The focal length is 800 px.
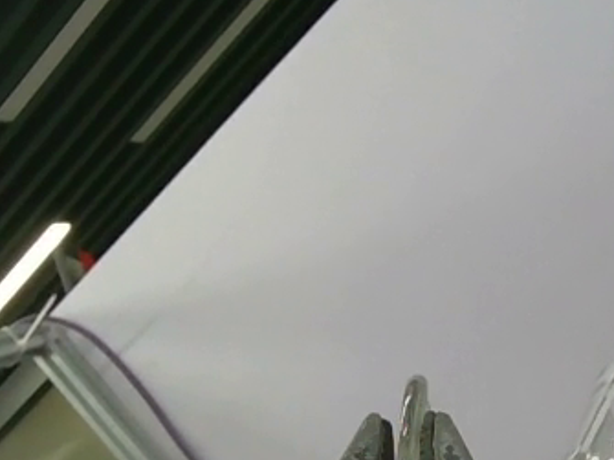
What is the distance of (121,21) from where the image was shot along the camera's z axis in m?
2.698

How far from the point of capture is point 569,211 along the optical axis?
71.7cm

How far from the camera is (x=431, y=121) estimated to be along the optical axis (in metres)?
0.768

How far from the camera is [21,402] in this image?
4340mm

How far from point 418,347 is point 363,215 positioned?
5.64 inches

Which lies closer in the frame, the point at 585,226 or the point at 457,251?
the point at 585,226

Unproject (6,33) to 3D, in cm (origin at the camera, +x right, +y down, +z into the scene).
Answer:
(-81.7, -53.4, 242.2)

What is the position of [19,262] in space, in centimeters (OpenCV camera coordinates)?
(-118.5, 15.1, 354.8)

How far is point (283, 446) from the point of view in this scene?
856mm

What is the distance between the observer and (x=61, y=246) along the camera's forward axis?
3652 mm

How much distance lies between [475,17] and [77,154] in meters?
2.604

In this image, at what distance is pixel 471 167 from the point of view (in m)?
0.754

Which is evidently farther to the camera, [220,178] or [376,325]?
[220,178]

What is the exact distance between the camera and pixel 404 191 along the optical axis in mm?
783

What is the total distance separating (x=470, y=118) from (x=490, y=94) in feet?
0.094

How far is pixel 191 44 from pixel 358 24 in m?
2.346

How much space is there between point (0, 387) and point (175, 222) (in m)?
3.931

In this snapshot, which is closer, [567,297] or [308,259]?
[567,297]

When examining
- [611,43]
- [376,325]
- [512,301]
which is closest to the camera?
[611,43]

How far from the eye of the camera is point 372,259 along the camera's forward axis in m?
0.801

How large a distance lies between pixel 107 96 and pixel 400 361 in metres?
2.390

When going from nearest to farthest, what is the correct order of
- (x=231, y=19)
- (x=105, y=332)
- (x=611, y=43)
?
(x=611, y=43) → (x=105, y=332) → (x=231, y=19)

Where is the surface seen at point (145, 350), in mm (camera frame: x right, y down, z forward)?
(-177, 138, 920)
